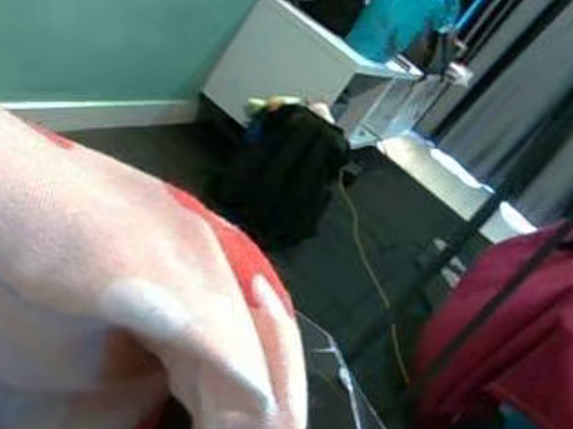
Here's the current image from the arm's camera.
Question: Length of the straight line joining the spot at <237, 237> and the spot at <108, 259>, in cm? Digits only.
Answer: 2.0

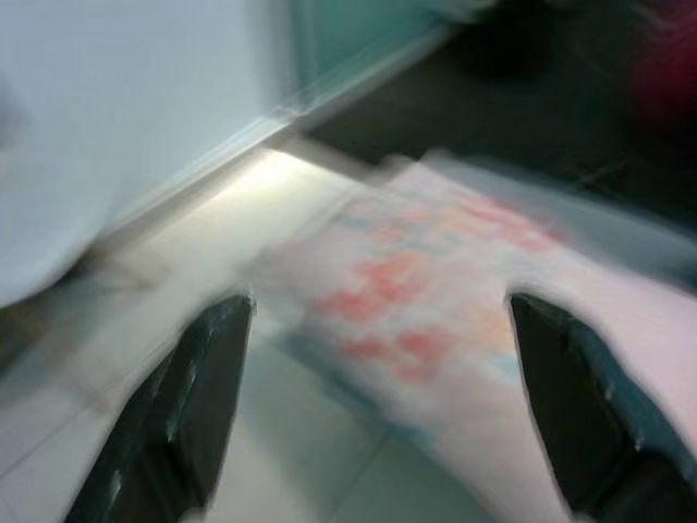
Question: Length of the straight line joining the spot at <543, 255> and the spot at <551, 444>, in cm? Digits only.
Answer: 51.2

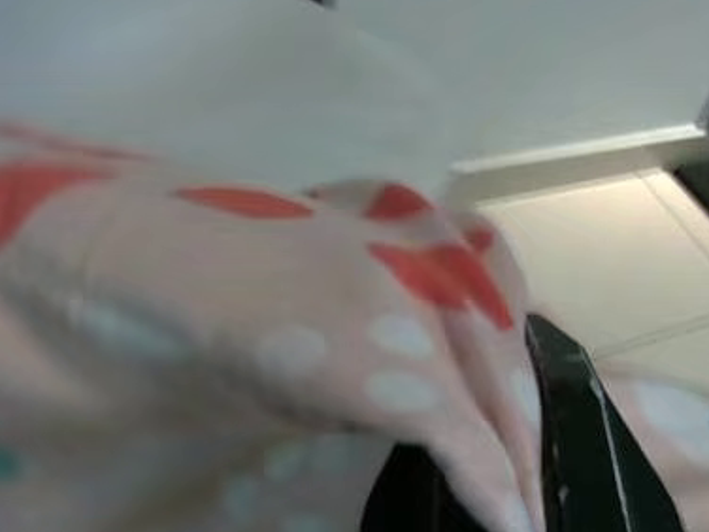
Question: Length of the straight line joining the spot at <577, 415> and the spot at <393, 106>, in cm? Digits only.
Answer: 80.2

